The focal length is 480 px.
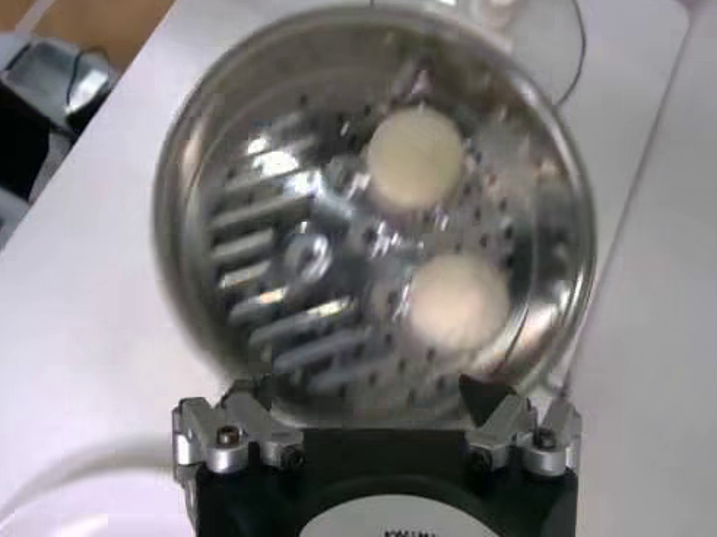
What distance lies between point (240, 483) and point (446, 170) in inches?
11.32

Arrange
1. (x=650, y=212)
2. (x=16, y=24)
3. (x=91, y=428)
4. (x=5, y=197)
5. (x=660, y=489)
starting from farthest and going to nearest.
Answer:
(x=16, y=24) → (x=5, y=197) → (x=650, y=212) → (x=660, y=489) → (x=91, y=428)

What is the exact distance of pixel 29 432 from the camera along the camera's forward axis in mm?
442

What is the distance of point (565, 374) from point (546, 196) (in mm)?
251

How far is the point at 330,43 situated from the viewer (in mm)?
359

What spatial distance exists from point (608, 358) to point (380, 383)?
0.33 meters

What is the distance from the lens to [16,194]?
37.53 inches

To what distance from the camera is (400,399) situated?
1.201ft

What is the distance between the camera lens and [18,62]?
3.335 feet

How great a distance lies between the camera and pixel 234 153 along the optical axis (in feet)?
1.23

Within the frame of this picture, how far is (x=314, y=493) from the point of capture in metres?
0.13

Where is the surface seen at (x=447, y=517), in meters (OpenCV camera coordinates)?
(0.022, 0.063, 0.121)

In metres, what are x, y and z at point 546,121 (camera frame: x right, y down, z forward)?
(0.134, -0.104, 0.343)

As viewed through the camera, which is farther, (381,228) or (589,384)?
(589,384)

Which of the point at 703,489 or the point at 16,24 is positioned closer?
the point at 703,489

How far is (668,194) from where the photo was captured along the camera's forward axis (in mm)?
604

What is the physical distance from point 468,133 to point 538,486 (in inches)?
12.90

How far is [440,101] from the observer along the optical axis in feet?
1.34

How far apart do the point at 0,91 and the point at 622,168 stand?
100.9cm

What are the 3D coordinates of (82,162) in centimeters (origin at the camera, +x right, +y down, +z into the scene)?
(-29.6, -11.3, 50.3)

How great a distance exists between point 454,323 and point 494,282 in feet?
0.14

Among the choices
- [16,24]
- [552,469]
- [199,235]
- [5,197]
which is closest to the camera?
[552,469]

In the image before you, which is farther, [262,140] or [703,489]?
[703,489]
